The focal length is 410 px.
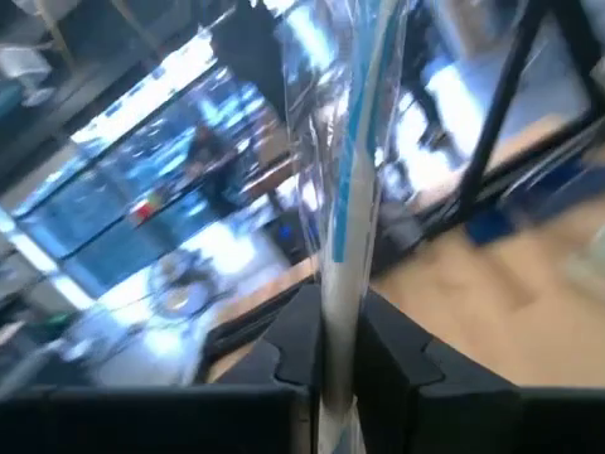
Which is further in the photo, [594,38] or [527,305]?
[594,38]

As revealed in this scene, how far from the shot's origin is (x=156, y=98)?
147.34 inches

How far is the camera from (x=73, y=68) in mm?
3770

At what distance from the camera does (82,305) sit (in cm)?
403.0

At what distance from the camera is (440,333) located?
46.4 centimetres

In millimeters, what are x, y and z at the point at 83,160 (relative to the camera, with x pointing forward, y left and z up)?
(3982, 2148, 650)

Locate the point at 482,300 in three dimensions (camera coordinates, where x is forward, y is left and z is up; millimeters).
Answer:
(469, -207, -85)

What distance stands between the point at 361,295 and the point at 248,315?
0.711 metres

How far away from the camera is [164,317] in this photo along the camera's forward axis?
3502 mm

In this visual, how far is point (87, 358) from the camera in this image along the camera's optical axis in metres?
3.706

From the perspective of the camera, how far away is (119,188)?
400.7 cm

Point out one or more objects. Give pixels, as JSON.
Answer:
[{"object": "light blue toothbrush", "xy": [348, 215]}]

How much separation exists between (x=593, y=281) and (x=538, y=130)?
1.277 feet

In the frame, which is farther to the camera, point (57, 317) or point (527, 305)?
point (57, 317)

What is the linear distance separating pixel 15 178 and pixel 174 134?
181.6cm

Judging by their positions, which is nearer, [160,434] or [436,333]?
[160,434]

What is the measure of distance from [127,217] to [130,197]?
21.0cm

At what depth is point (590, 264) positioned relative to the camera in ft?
1.367
